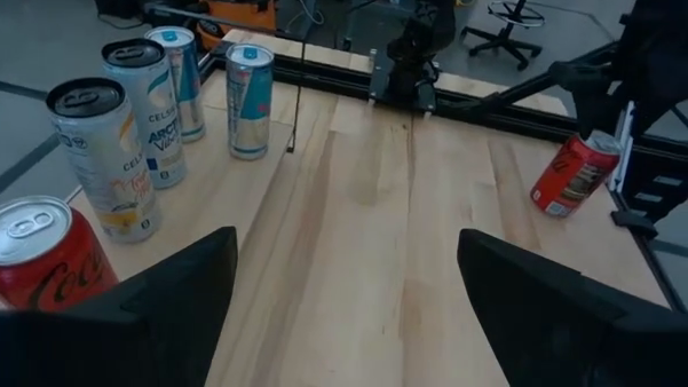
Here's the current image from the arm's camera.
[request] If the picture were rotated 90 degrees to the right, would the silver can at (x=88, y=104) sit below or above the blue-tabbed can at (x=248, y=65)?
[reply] above
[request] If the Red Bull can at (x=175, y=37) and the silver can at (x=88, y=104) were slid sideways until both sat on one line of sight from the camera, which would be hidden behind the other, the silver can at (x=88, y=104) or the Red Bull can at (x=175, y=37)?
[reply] the Red Bull can
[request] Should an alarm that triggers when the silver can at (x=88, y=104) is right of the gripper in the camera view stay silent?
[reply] yes
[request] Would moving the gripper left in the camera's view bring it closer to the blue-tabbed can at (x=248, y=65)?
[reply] yes
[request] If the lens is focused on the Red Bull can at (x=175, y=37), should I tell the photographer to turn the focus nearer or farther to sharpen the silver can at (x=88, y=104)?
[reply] nearer
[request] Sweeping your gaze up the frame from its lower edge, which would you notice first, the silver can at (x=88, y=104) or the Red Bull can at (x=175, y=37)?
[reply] the silver can
